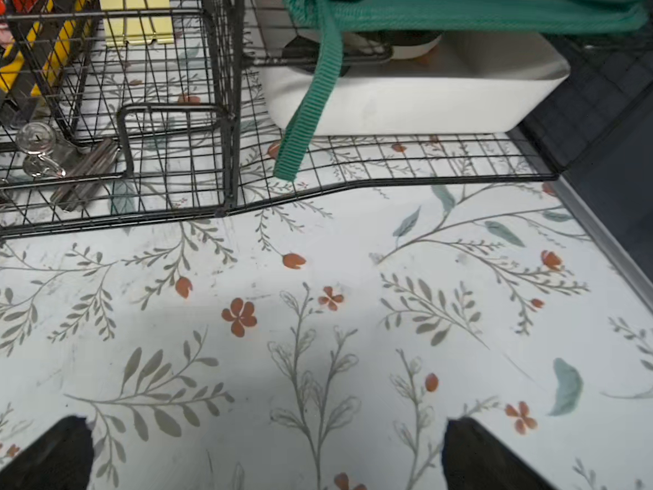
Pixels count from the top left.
Query: I'm checking: point <61, 32> further than 11 cm from the camera?
Result: Yes.
Query: I'm checking: point <23, 52> further than 24 cm from the camera?
Result: No.
Query: I'm checking: point <485, 438> further than 20 cm from the camera?
Result: No.
Query: I'm checking: point <73, 405> further than 25 cm from the camera?
Result: No.
Query: I'm checking: point <46, 139> further than 8 cm from the camera?
Result: Yes.
